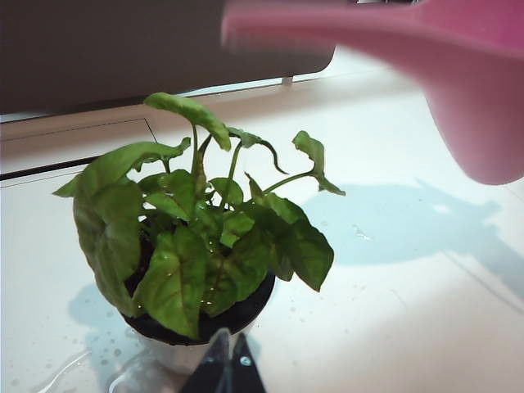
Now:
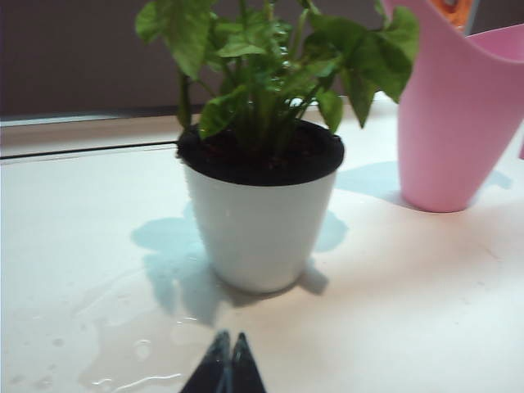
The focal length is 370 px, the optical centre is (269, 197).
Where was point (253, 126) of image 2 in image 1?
hidden
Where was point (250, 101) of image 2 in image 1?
hidden
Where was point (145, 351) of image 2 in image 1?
out of view
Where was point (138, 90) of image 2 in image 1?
[55, 88]
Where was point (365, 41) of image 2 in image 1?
[290, 234]
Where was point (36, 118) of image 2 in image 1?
out of view
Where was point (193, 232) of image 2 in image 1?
hidden
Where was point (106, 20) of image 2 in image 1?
[7, 18]
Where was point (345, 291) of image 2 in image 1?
[274, 361]
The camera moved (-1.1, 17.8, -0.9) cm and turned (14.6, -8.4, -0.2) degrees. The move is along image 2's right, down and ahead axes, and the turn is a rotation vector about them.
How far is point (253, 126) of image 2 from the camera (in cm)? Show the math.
Same point in image 1: hidden, so can't triangulate
Estimated depth: about 27.6 cm
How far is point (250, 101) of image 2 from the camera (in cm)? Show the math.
Same point in image 1: hidden, so can't triangulate
Estimated depth: about 26.2 cm
